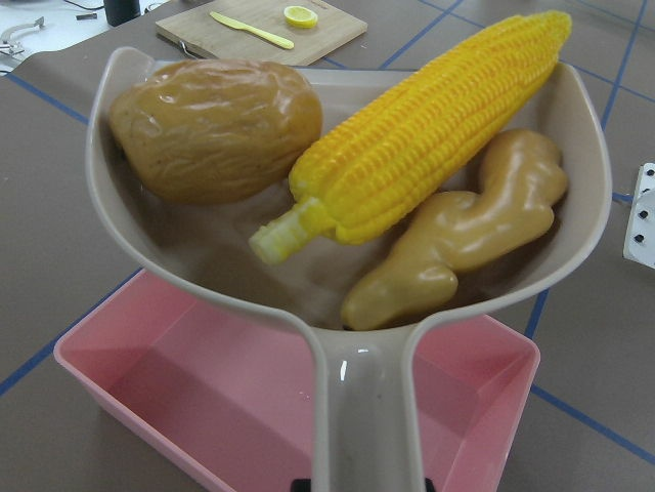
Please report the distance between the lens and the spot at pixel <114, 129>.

19.1cm

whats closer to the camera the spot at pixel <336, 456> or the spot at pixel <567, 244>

The spot at pixel <336, 456>

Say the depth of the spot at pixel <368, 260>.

20.6cm

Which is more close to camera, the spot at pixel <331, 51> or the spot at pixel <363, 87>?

The spot at pixel <363, 87>

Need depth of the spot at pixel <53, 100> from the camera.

66.7cm

